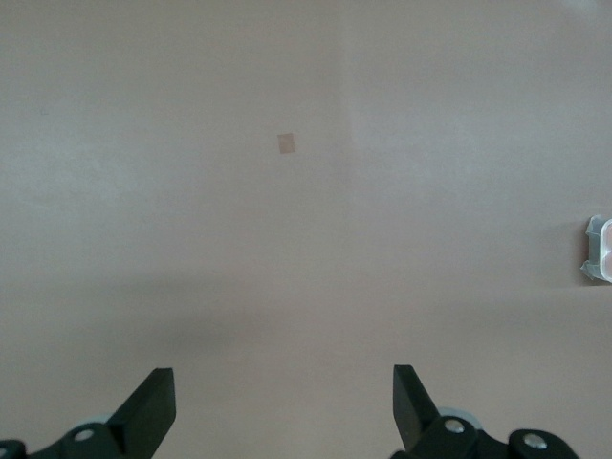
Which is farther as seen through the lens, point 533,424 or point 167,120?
point 533,424

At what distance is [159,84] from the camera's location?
56.2 cm

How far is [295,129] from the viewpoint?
0.57 m

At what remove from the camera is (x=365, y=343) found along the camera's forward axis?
59.7 cm

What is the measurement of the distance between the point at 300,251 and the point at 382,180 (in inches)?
6.67

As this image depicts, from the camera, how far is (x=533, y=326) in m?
0.60

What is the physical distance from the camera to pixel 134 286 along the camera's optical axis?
584 millimetres

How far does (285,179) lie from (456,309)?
1.128 ft

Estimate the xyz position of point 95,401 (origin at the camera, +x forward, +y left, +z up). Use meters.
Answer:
(0.597, 0.348, -0.272)

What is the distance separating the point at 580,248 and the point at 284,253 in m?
0.48

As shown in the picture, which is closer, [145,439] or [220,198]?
[145,439]

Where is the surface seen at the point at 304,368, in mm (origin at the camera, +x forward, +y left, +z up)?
(599, 7, -218)

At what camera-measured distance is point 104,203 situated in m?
0.57

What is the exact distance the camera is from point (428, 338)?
1.963 ft

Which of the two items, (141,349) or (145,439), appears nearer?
(145,439)

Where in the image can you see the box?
(600, 251)

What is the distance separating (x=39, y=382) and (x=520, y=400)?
78.6 cm

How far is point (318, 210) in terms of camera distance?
580 millimetres
